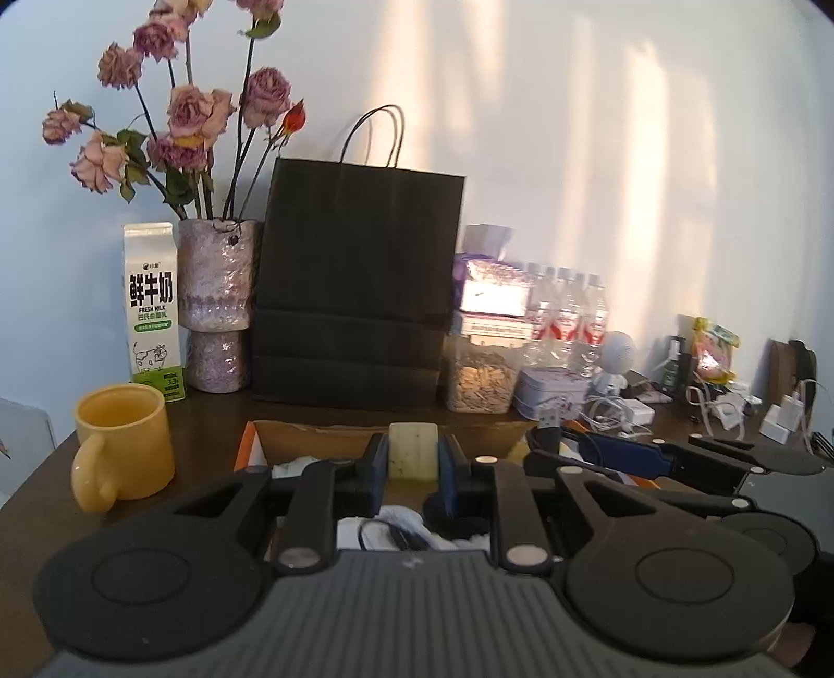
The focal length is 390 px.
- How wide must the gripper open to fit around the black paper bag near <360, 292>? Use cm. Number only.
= 25.7
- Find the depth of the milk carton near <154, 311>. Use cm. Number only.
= 40.7
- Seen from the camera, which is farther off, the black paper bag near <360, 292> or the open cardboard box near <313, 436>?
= black paper bag
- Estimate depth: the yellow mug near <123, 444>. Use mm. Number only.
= 248
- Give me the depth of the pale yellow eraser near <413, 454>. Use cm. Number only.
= 13.7
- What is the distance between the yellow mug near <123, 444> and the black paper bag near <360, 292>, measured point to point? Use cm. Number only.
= 33.7
